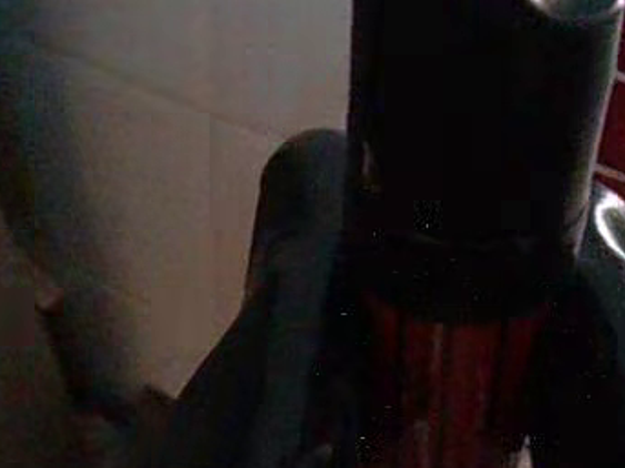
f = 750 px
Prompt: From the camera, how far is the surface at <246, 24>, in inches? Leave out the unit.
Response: 15.4

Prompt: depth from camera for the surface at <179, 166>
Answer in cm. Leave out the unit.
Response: 50.2

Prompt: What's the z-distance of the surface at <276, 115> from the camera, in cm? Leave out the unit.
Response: 42.6

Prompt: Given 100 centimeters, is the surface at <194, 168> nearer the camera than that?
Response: yes

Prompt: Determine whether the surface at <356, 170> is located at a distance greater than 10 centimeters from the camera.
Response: no

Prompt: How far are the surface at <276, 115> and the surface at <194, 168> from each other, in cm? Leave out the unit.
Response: 9.4

